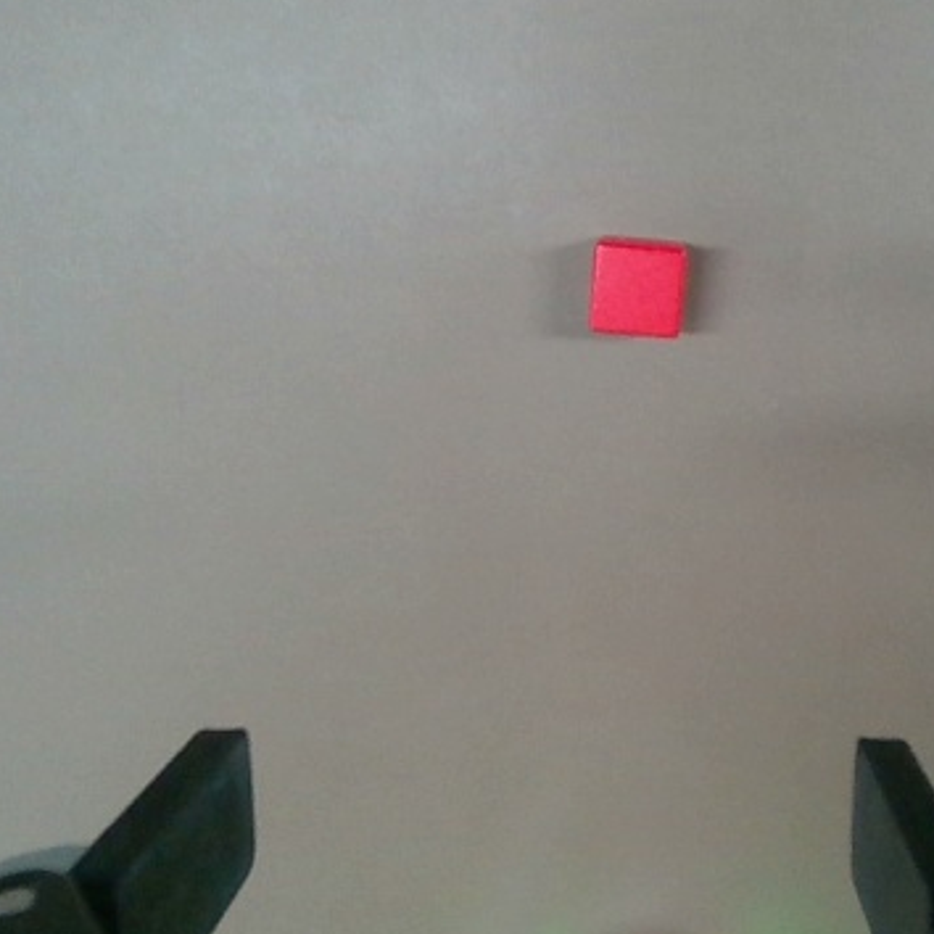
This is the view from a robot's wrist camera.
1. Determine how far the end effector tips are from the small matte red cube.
42 cm
